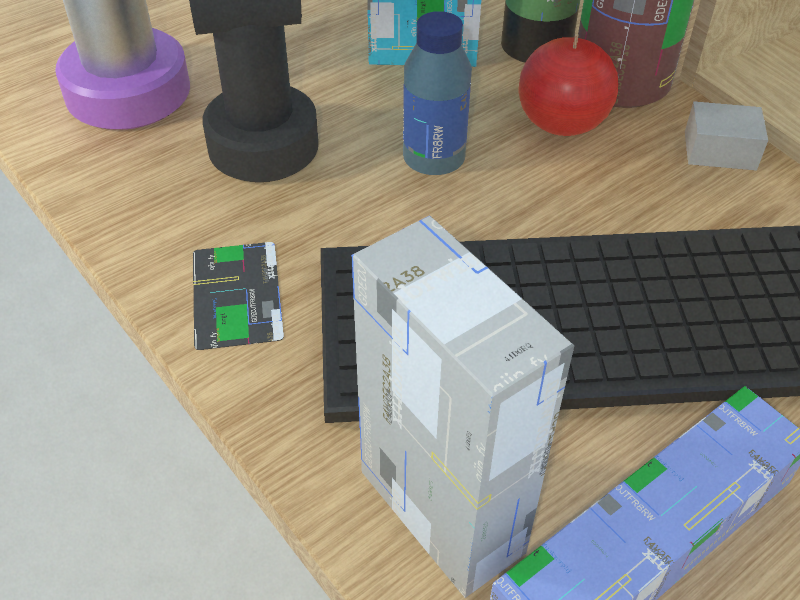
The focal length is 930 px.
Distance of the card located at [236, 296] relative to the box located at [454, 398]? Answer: 0.264 m
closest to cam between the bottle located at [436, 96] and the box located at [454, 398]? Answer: The box
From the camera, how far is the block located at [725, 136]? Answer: 0.655 m
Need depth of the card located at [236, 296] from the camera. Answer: 0.587 m
